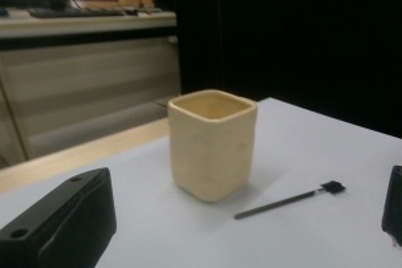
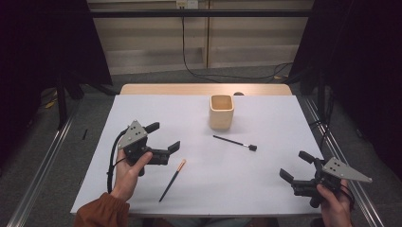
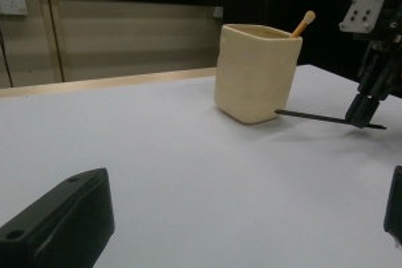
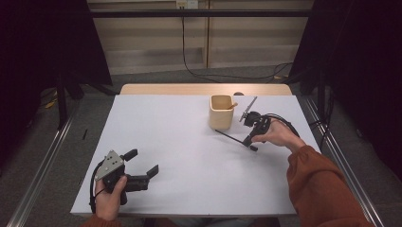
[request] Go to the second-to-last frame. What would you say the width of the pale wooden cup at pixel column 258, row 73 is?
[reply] 0.096 m.
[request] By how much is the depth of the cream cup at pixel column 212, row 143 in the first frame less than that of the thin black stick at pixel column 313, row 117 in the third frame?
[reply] 0.093 m.
